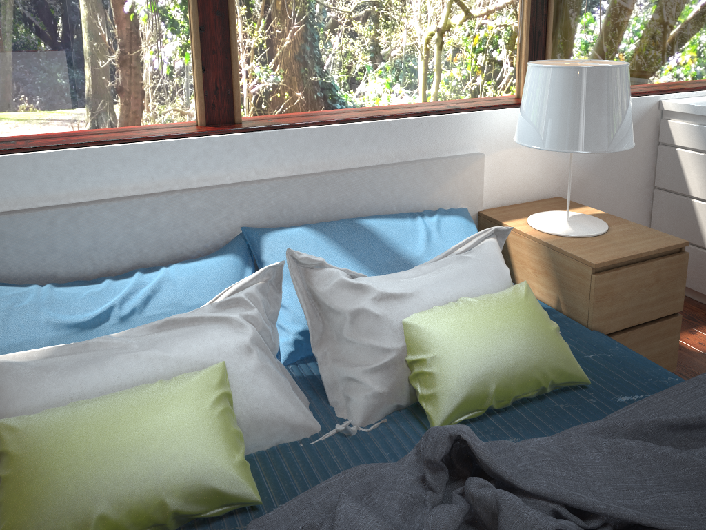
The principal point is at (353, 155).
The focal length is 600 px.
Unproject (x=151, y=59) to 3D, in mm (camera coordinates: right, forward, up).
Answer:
(-643, 1919, 308)

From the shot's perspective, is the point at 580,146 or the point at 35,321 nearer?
the point at 35,321

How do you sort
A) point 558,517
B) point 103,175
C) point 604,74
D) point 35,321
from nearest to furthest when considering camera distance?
point 558,517, point 35,321, point 103,175, point 604,74

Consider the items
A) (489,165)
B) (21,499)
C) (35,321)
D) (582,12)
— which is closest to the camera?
(21,499)

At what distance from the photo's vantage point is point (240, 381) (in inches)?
54.9

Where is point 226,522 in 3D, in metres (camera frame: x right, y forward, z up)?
(-0.25, 1.17, -0.72)

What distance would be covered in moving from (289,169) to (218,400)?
894mm

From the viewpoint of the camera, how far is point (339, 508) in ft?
3.28

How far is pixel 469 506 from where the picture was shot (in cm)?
100

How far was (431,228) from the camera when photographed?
208 cm

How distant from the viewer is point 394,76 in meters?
2.30

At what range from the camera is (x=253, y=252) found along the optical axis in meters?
1.89

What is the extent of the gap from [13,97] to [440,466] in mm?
1537

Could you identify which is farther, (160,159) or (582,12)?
(582,12)

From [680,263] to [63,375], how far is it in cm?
187

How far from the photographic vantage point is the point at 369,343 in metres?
1.53

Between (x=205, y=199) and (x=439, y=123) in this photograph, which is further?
(x=439, y=123)

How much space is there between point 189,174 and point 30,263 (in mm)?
508

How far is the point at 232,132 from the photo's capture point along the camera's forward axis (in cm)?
195

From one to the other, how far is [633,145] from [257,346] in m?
1.40

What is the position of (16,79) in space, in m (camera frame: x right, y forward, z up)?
(-0.99, 1.77, 0.22)

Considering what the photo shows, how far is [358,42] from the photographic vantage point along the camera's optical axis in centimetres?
221

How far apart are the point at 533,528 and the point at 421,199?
1405 mm
